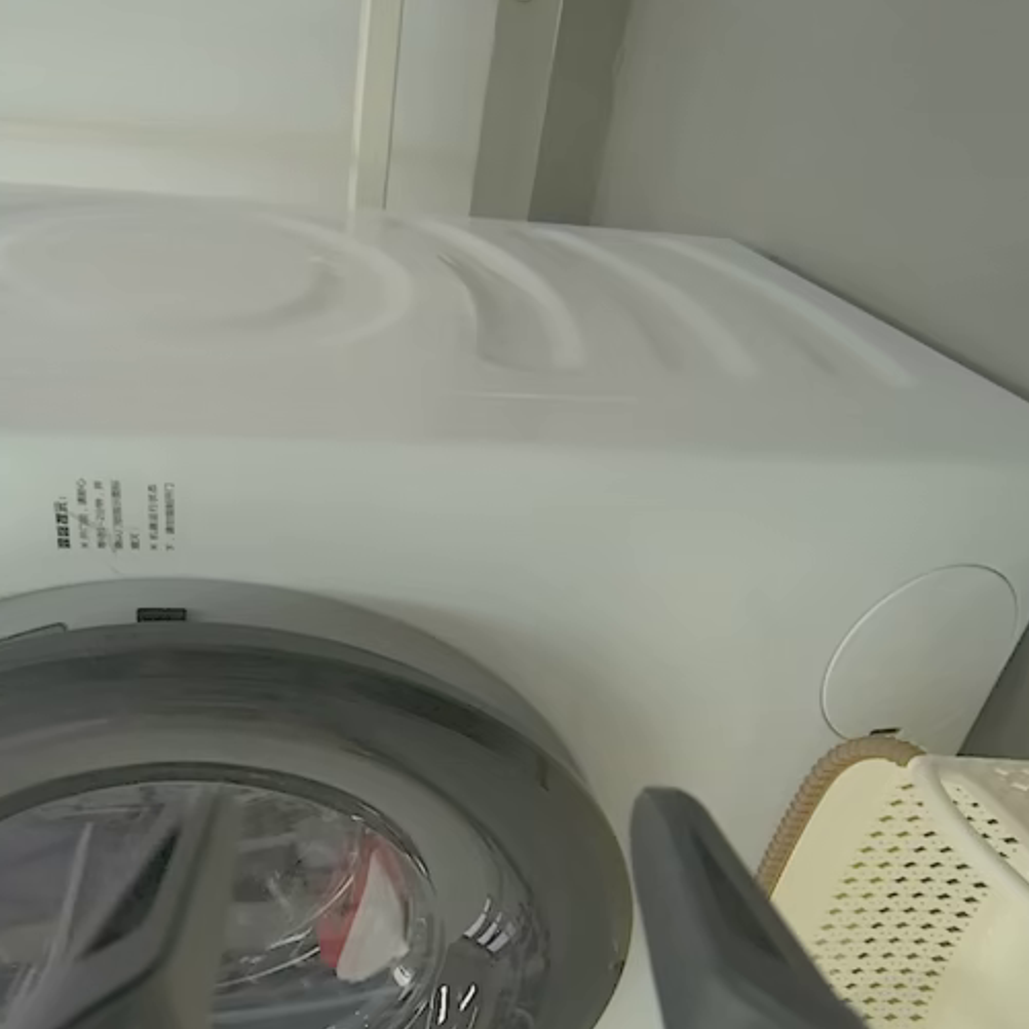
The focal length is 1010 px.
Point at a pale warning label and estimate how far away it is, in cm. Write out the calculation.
Location: (116, 514)
Opposite edges: (54, 514), (177, 514)
Size in pixels = 177 - 54 = 123 px
Actual size ≈ 4.5 cm
Distance from the camera = focal length * actual size / size in pixels = 1010 * 4.5 / 123 = 37.0 cm
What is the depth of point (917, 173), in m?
0.584
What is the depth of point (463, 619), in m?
0.429
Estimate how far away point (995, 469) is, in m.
0.430
